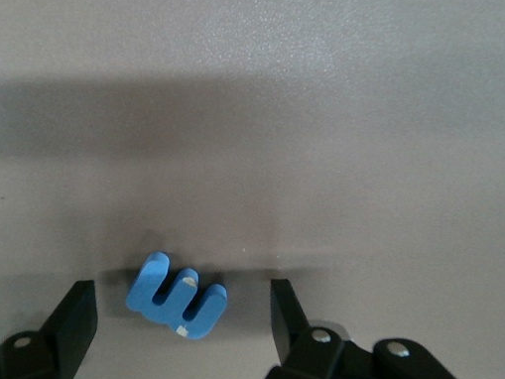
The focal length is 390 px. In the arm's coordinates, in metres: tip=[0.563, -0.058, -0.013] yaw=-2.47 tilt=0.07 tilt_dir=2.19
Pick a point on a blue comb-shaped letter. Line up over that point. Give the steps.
Blue comb-shaped letter: pixel (178, 296)
Going straight down, the gripper lands at: (182, 294)
Gap right in the image ≈ -0.001 m
Gap up in the image ≈ 0.008 m
Image right, in the arm's axes = (cos(yaw), sin(yaw)) = (cos(-2.47), sin(-2.47)) = (-0.783, -0.622)
Image up, in the arm's axes = (-sin(yaw), cos(yaw)) = (0.622, -0.783)
Move = gap right × image right + gap up × image up = -0.001 × (-0.783, -0.622) + 0.008 × (0.622, -0.783) = (0.006, -0.006) m
Target = tip + move = (0.563, -0.058) + (0.006, -0.006) = (0.569, -0.064) m
Length of the move = √(0.006² + (-0.006)²) = 0.008 m
Already lined up (within 0.02 m)? 0.008 < 0.02, so yes
